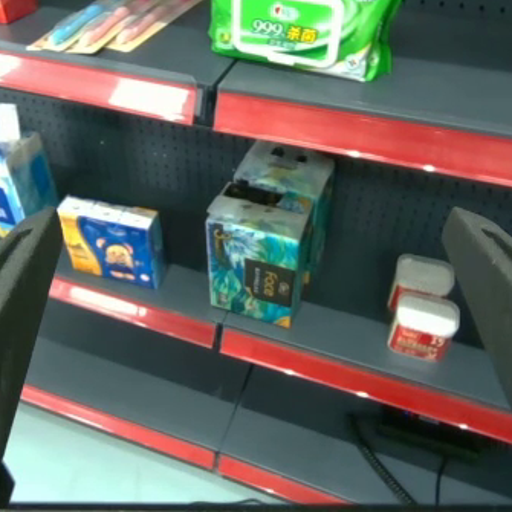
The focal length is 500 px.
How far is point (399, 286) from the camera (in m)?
0.758
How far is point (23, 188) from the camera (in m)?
0.820
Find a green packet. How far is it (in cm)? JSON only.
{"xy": [301, 14], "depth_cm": 48.9}
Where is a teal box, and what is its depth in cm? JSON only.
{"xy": [254, 231], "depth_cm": 66.2}
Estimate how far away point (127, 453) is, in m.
1.091
